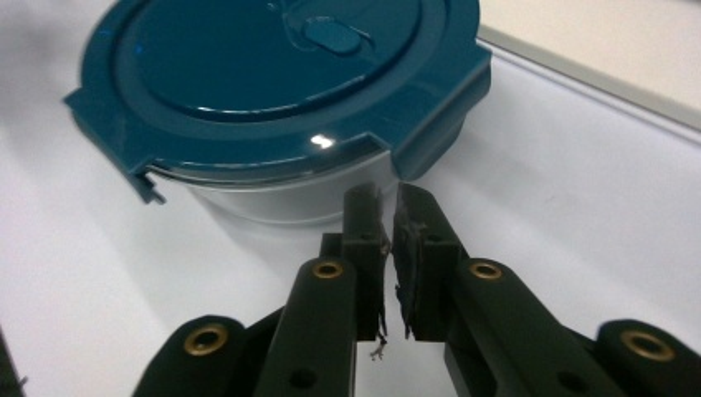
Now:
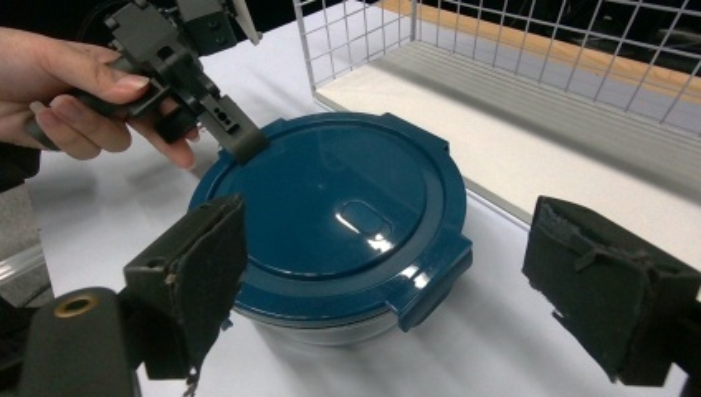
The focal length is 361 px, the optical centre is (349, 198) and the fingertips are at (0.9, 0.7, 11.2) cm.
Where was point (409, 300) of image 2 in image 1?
[405, 129]
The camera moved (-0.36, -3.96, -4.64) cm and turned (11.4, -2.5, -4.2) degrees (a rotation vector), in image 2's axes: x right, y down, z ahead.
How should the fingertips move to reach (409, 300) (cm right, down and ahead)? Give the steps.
Match in image 1: (405, 129)
Lens distortion: small
With the camera's turn undone = (405, 129) rotated by (-11.4, 2.5, 4.2) degrees = (422, 206)
Parallax in y = 206 - 300 = -94 px
Pixels from centre = 206 - 198 = 8 px
Depth = (focal length · move down - pixels from centre · move ahead) / parallax = (361 · (-3.96) - 8 · (-4.64)) / (-94) = (-1429.56 - (-37.12)) / (-94) = -1392.44 / (-94) = 14.8 cm
Right of the camera = (x - centre x) · depth / focal length = (409 - 349) · 14.8 / 361 = 2.5 cm
Down from the camera = (y - centre y) · depth / focal length = (300 - 198) · 14.8 / 361 = 4.2 cm
From the fingertips = (right, down, depth) - fingertips = (2.5, 4.2, 14.8) - (0.9, 0.7, 11.2) = (1.6, 3.5, 3.6) cm
Between the fingers? no
